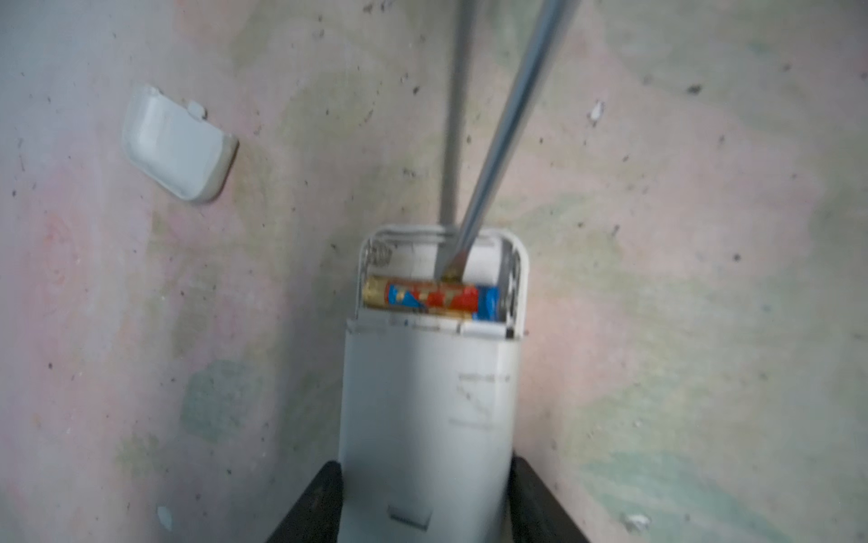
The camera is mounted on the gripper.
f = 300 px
left or right to line up w/ the battery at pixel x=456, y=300?
A) right B) left
Answer:
A
How far ahead, along the approach direction, is the battery from the gripper fingers? No need to be exact.
Answer:
15 millimeters
